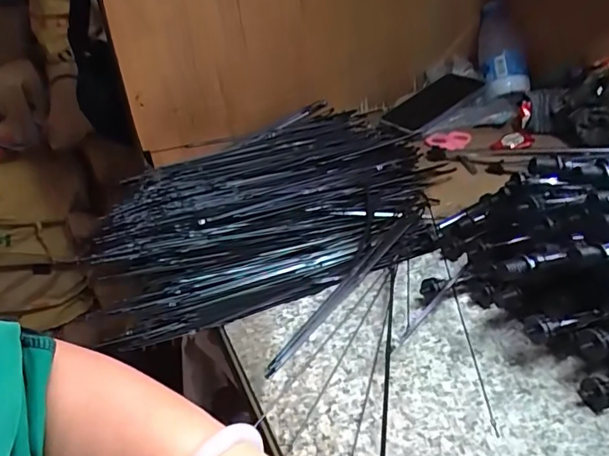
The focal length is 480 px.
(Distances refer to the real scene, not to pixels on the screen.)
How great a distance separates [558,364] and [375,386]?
134 millimetres

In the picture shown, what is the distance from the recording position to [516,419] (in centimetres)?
33.8

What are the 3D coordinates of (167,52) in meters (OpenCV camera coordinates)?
(-0.301, -0.387, 1.038)

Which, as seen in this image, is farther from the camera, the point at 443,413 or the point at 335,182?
the point at 335,182

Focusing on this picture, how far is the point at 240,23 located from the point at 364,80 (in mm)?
363

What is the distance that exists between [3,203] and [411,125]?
2.962 ft

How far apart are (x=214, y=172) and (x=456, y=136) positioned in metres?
0.36

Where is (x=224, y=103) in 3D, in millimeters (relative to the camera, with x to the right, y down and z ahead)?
(-205, -317, 1213)

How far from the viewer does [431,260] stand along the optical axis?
0.47 metres

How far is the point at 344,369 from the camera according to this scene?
37.2 cm

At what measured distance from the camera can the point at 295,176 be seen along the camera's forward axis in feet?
1.86

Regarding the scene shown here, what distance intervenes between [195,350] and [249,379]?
460mm

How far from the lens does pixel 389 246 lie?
47.7cm

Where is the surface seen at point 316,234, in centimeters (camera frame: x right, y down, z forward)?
(1.1, 0.7, 50.7)

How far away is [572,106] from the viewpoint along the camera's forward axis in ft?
2.18

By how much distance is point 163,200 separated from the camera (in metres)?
0.54

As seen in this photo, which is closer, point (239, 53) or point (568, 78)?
point (568, 78)

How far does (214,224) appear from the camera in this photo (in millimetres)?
491

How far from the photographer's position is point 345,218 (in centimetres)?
52.1

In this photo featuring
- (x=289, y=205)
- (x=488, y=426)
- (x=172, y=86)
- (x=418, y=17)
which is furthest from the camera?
(x=172, y=86)

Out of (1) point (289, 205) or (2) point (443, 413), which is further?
(1) point (289, 205)

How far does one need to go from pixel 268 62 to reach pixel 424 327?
73.2 cm

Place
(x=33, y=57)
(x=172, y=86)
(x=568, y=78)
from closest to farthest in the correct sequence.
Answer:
(x=568, y=78)
(x=33, y=57)
(x=172, y=86)
